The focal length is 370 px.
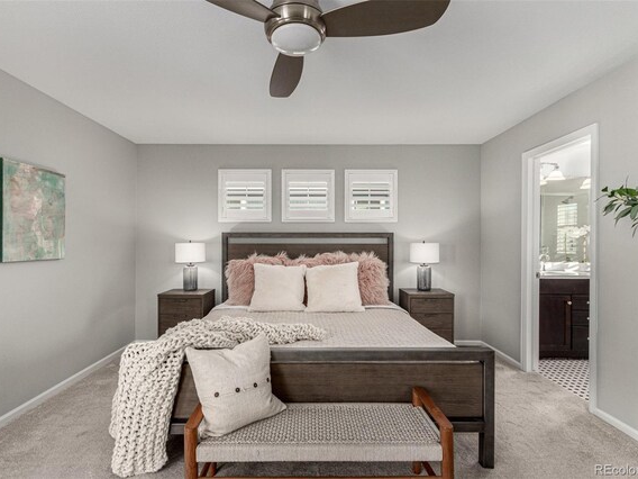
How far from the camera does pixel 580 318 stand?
3.99 metres

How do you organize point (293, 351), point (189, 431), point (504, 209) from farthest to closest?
point (504, 209) > point (293, 351) > point (189, 431)

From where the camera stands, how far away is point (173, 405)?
6.64 ft

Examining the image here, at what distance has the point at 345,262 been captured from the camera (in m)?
4.19

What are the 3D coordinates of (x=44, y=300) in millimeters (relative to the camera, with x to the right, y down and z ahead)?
(-2269, 506, 3002)

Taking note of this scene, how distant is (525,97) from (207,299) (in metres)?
3.66

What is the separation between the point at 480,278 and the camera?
471 centimetres

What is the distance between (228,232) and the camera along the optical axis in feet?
14.9

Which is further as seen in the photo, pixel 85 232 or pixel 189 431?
pixel 85 232

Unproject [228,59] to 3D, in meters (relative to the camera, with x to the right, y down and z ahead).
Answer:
(-0.60, -1.20, 2.46)

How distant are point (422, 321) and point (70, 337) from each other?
3489 millimetres

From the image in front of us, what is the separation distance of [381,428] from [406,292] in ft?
8.36

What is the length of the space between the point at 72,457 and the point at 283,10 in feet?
9.01

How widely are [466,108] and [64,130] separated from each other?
11.9 ft

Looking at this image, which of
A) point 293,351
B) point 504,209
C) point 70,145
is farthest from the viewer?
point 504,209

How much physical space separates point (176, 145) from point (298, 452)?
397 cm

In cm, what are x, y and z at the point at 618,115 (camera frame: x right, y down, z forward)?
(208, -86, 265)

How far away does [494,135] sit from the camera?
4302mm

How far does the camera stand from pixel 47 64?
8.20ft

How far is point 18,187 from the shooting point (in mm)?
2696

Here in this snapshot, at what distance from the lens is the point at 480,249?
4.70 meters

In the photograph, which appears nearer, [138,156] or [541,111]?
[541,111]

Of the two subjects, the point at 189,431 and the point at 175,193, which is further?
the point at 175,193
